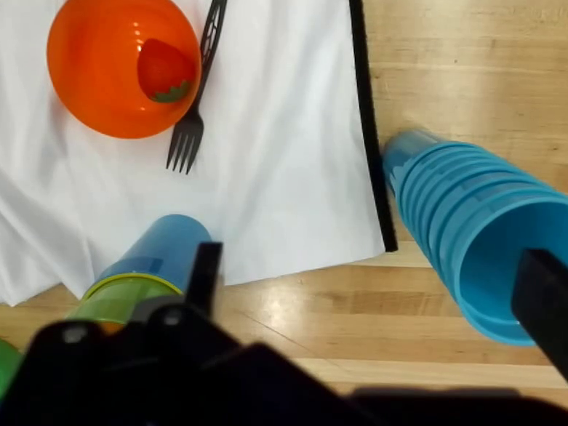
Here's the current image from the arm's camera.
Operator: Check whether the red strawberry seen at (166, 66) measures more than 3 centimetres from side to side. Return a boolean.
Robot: True
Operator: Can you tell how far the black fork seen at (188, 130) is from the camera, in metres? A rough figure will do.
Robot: 0.47 metres.
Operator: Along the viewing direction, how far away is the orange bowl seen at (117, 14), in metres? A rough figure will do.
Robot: 0.42 metres.
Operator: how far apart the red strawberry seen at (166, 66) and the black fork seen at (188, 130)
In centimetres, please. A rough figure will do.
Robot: 7 centimetres.
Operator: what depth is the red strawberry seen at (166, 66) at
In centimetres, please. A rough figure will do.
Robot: 42 centimetres.
